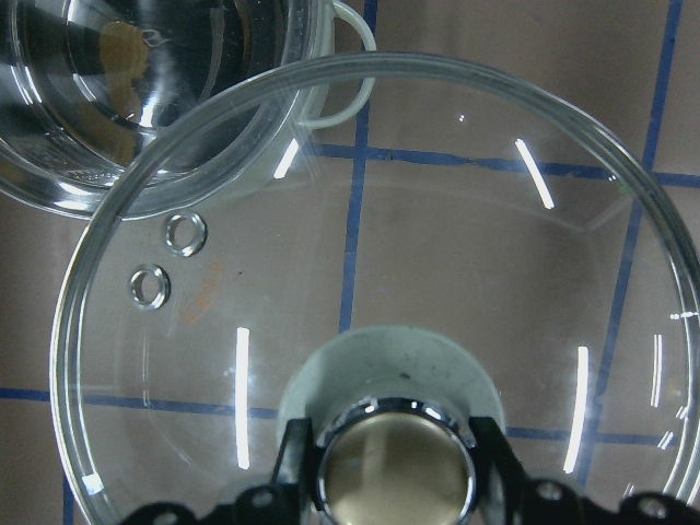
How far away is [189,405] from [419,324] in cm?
19.9

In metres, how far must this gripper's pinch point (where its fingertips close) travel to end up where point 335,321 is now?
0.274

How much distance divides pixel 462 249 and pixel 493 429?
28.9 centimetres

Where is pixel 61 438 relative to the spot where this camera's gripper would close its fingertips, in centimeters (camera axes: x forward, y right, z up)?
(2.2, -11.7, -0.5)

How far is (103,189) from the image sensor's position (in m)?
0.299

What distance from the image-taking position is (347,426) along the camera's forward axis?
129 millimetres

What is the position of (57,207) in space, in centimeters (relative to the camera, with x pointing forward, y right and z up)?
(29.3, -17.0, 3.3)

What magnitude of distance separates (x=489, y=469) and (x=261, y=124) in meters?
0.212

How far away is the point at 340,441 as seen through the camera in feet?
0.420

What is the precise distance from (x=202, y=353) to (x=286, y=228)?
11.9cm

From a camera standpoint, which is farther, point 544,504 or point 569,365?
point 569,365

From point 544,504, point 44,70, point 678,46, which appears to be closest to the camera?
point 544,504

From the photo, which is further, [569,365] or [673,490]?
[569,365]

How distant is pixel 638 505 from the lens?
102 millimetres

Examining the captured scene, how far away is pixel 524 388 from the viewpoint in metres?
0.443

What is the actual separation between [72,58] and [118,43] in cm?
3.5

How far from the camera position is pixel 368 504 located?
12.7cm

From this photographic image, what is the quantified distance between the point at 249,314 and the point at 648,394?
0.353m

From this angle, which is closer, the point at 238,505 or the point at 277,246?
the point at 238,505

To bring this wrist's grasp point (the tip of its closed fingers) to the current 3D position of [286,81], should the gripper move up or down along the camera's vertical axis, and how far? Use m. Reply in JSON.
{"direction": "up", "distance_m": 0.123}

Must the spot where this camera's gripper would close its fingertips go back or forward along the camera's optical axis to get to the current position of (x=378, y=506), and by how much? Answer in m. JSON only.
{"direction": "back", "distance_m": 0.033}

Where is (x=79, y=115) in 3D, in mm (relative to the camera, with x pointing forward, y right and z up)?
(368, -198, 108)

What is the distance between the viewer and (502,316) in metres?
0.432

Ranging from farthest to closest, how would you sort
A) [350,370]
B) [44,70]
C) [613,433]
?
[613,433]
[44,70]
[350,370]

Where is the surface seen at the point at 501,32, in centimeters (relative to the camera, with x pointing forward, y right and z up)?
(38.9, 11.5, 17.8)

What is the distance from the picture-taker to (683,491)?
0.611 ft

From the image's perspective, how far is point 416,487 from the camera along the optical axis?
127 mm
